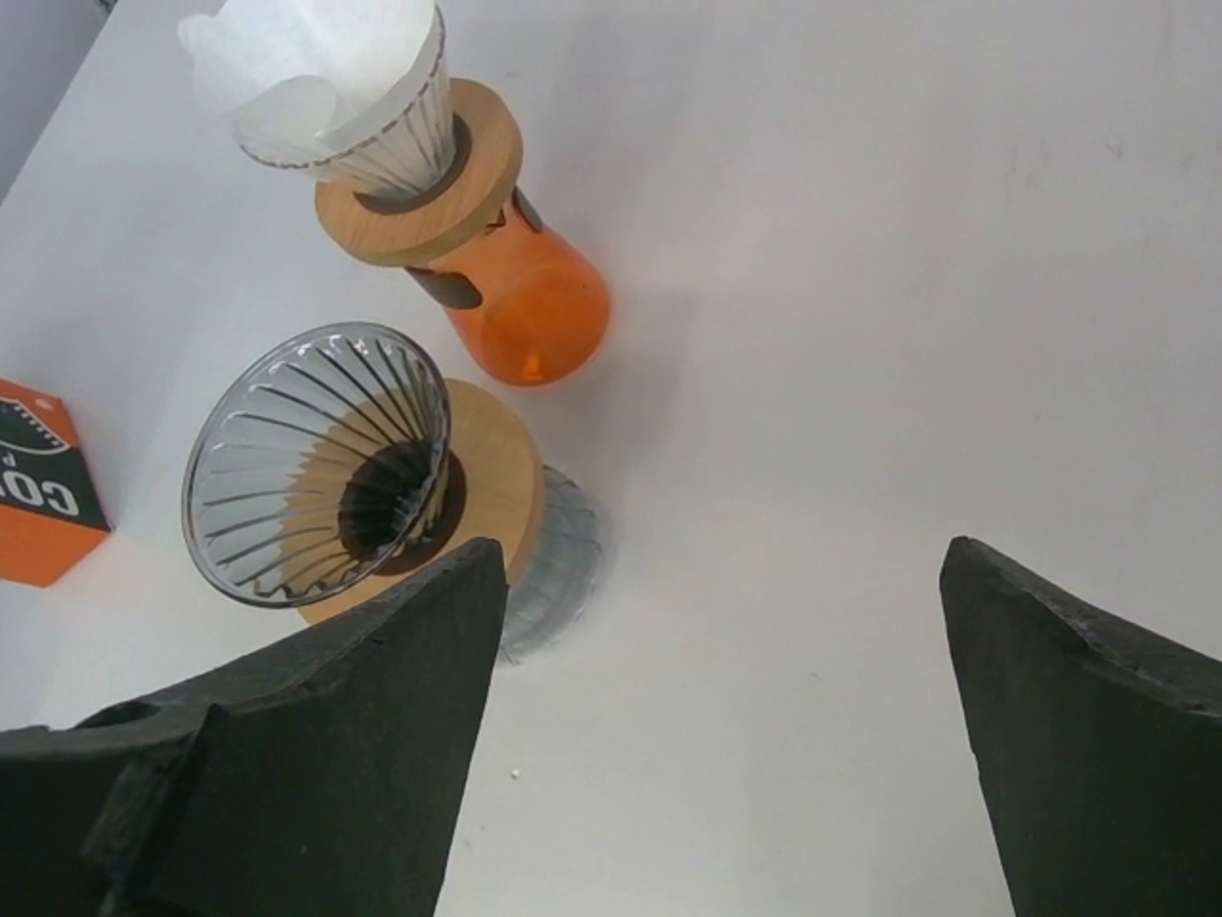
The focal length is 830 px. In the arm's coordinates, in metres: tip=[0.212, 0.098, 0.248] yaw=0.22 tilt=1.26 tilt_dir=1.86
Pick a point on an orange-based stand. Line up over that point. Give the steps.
Orange-based stand: at (520, 291)
Where the gripper would land: (849, 683)
Error right in the image ≈ -0.154 m
Error up in the image ≈ 0.193 m
Image right, in the arm's axes = (cos(yaw), sin(yaw)) = (cos(0.22), sin(0.22)) = (0.976, 0.218)
Image up, in the arm's axes = (-sin(yaw), cos(yaw)) = (-0.218, 0.976)
Move = error right × image right + error up × image up = -0.154 × (0.976, 0.218) + 0.193 × (-0.218, 0.976) = (-0.192, 0.155) m
Target = tip + move = (0.212, 0.098) + (-0.192, 0.155) = (0.020, 0.253) m
Distance to move = √((-0.192)² + 0.155²) = 0.247 m
Lined up before the move (within 0.02 m)? 0.247 ≥ 0.02, so no
